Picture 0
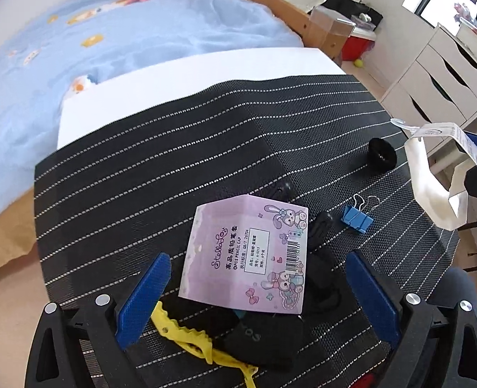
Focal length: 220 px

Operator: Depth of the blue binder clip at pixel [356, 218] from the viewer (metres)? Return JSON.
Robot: {"result_m": 0.157}
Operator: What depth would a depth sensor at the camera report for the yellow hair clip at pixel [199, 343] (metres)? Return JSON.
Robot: {"result_m": 0.104}
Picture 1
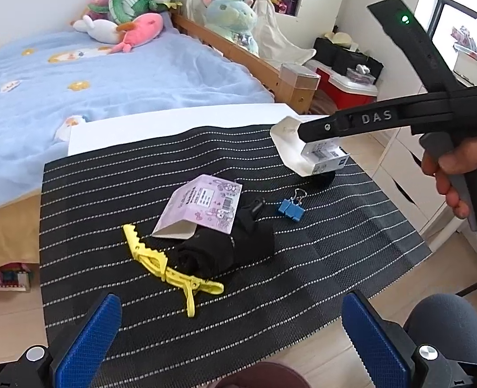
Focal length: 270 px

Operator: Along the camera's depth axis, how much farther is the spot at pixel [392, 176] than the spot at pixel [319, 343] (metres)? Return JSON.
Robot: {"result_m": 0.363}
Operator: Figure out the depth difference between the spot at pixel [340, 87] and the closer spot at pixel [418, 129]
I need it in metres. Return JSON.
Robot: {"result_m": 1.279}
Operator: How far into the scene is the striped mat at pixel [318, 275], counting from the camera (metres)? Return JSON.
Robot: {"result_m": 0.243}
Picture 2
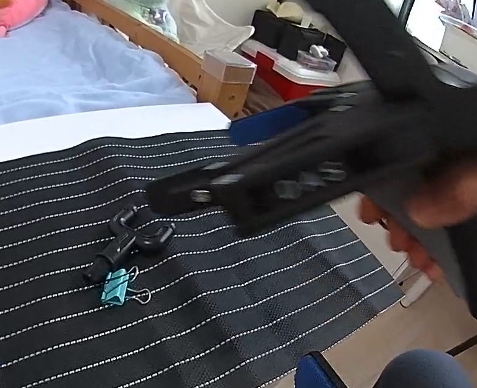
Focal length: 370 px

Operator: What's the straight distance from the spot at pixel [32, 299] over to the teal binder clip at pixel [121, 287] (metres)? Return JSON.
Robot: {"result_m": 0.065}
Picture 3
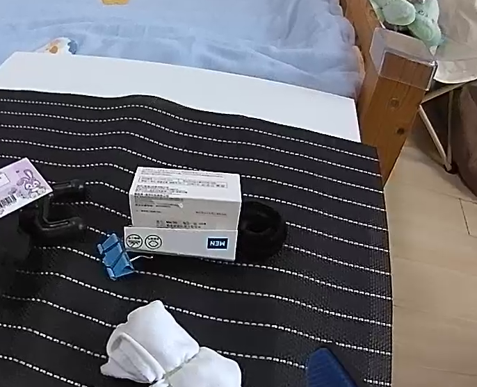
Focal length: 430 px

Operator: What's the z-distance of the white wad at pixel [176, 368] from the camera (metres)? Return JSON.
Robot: {"result_m": 0.189}
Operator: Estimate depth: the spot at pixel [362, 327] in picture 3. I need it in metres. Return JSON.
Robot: {"result_m": 0.253}
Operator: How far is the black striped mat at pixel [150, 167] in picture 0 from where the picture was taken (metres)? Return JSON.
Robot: {"result_m": 0.163}
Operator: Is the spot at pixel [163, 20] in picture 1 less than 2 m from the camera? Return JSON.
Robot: {"result": true}
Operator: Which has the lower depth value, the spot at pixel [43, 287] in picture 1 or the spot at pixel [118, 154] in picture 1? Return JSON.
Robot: {"result": "spot at pixel [43, 287] in picture 1"}
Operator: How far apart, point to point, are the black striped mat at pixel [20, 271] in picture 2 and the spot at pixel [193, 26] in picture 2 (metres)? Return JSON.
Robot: {"result_m": 1.380}
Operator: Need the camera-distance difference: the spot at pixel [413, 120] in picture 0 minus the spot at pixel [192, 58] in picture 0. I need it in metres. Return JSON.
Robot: {"result_m": 0.443}
